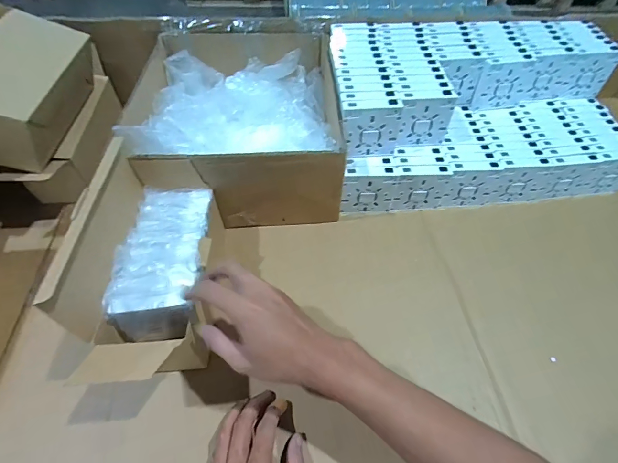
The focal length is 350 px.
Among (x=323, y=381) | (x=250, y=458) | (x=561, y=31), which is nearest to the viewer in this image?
(x=323, y=381)

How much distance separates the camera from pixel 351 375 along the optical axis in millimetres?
299

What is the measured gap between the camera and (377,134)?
1.694 feet

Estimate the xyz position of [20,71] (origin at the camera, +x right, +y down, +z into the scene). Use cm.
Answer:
(-36.6, -20.4, 47.0)

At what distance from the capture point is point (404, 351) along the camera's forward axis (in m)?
0.44

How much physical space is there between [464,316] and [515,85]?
42.5cm

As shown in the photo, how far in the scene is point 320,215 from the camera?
565 millimetres

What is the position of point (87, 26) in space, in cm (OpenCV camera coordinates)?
(-37.4, -34.8, 61.8)

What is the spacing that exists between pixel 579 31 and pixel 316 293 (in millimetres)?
684

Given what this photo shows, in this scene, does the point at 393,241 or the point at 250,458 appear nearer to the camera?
the point at 250,458

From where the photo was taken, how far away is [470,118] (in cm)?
61.2

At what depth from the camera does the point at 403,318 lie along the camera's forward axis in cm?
46.6

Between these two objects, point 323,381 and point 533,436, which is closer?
point 323,381

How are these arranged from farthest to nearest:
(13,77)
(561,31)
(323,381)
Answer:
(561,31)
(13,77)
(323,381)

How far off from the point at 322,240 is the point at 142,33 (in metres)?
0.50

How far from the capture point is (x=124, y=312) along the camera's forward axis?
38.6 cm

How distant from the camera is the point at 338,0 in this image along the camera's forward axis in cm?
224.9

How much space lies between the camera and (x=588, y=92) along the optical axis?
631mm

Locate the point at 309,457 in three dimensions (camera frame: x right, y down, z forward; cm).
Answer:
(0.2, 24.3, 37.3)

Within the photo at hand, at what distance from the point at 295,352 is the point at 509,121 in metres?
0.57

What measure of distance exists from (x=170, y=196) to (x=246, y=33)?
352mm

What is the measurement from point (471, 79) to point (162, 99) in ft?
1.72
